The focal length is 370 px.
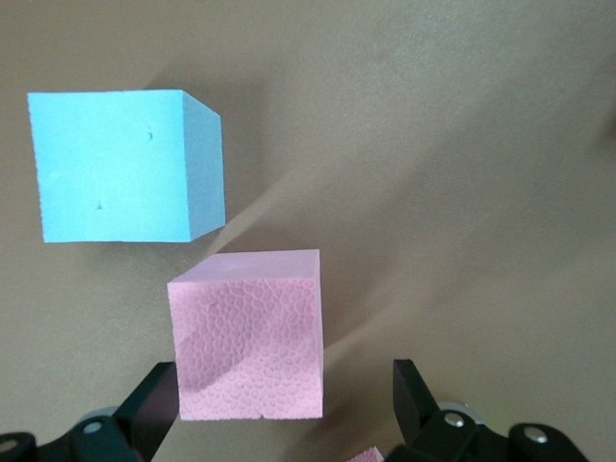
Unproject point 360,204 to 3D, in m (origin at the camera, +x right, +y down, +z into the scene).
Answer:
(0.027, -0.015, 0.204)

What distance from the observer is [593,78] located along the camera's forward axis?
0.19 meters

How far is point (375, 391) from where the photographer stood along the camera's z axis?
0.22 metres

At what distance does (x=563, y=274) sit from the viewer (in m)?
0.20

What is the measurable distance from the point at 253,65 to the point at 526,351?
22.0 cm

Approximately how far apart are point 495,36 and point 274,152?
0.13m

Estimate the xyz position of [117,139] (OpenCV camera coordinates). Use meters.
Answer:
(-0.075, -0.037, 0.145)

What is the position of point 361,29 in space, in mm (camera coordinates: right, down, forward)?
(27, -106, 192)

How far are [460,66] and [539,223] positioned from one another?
0.09m

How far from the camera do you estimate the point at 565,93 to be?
0.631ft

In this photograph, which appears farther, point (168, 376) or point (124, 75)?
point (124, 75)

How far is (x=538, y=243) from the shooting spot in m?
0.20

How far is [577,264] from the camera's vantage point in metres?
0.20

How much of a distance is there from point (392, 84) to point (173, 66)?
0.383 ft

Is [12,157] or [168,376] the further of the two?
[12,157]

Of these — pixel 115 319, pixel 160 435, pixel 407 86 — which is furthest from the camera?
pixel 115 319

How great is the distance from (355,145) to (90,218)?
0.13 metres

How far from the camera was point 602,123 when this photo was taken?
193 mm

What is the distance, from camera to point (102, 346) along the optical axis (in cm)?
21.9

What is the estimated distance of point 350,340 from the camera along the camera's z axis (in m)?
0.21

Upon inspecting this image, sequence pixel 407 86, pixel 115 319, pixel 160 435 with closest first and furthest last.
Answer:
pixel 160 435
pixel 407 86
pixel 115 319
